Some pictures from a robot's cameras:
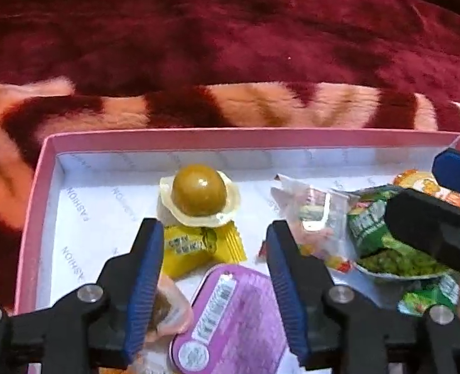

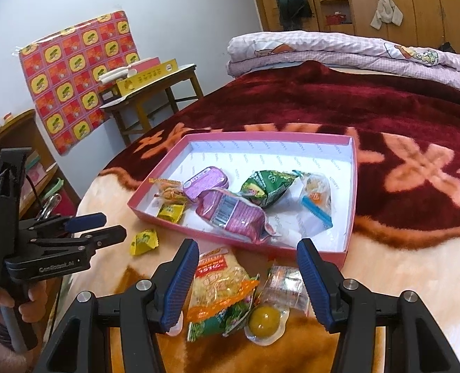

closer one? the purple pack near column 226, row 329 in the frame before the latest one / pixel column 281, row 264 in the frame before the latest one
Of the two, the purple pack near column 226, row 329 in the frame before the latest one and pixel column 281, row 264 in the frame before the latest one, the one nearest the camera is pixel column 281, row 264 in the frame before the latest one.
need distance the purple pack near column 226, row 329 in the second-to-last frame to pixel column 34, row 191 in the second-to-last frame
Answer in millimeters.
Between the purple pack near column 226, row 329 in the second-to-last frame and pixel column 34, row 191 in the second-to-last frame, the distance is 106 mm.
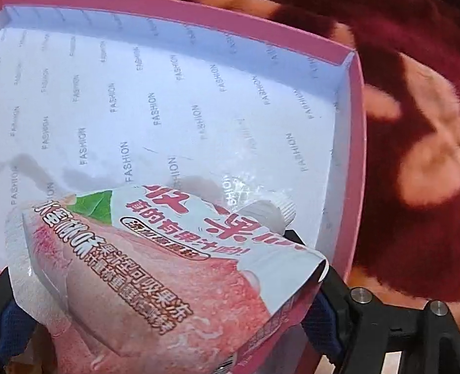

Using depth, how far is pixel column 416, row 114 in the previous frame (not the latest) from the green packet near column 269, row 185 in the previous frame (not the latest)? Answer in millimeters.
The vector from pixel column 416, row 114 in the previous frame (not the latest) to the green packet near column 269, row 185 in the previous frame (not the latest) has a length of 412 mm.
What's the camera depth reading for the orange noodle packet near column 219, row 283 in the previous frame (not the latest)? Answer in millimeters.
The distance between the lens and the orange noodle packet near column 219, row 283 in the previous frame (not the latest) is 136 mm.
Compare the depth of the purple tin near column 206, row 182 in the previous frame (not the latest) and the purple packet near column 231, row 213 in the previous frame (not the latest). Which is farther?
Of the purple tin near column 206, row 182 in the previous frame (not the latest) and the purple packet near column 231, row 213 in the previous frame (not the latest), the more distant from the viewpoint is the purple tin.
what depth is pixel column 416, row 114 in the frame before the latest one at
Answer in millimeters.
The depth of pixel column 416, row 114 in the frame before the latest one is 324 mm.
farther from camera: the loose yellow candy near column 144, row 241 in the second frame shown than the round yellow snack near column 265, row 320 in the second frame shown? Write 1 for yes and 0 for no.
1
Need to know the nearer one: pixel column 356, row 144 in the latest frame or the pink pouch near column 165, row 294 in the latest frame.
Of pixel column 356, row 144 in the latest frame and the pink pouch near column 165, row 294 in the latest frame, nearest the camera position is the pink pouch near column 165, row 294 in the latest frame.
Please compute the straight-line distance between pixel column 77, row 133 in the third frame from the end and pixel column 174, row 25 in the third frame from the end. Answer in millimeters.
A straight line from pixel column 77, row 133 in the third frame from the end to pixel column 174, row 25 in the third frame from the end would be 179 mm long.
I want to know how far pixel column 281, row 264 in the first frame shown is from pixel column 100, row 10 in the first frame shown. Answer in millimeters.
A string stretched from pixel column 281, row 264 in the first frame shown to pixel column 100, row 10 in the first frame shown would measure 318 mm.
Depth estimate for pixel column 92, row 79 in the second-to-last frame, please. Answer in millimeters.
Measured from the camera, pixel column 92, row 79 in the second-to-last frame is 1118 mm away.
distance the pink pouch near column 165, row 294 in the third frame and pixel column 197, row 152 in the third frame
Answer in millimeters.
In the real scene, the pink pouch near column 165, row 294 in the third frame and pixel column 197, row 152 in the third frame are separated by 99 mm, point to point.
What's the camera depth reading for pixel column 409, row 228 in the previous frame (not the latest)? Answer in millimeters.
The distance between the lens and pixel column 409, row 228 in the previous frame (not the latest) is 163 mm.
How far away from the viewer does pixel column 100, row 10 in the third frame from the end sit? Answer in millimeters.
The z-distance from the camera to pixel column 100, row 10 in the third frame from the end is 299 mm.
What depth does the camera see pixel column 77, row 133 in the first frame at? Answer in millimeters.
Seen from the camera, pixel column 77, row 133 in the first frame lies at a depth of 160 mm.
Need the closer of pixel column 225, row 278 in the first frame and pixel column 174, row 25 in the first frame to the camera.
From the camera's viewpoint, the closer of pixel column 225, row 278 in the first frame and pixel column 174, row 25 in the first frame is pixel column 225, row 278 in the first frame.
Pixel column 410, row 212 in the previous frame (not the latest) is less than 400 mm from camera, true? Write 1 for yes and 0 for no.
1
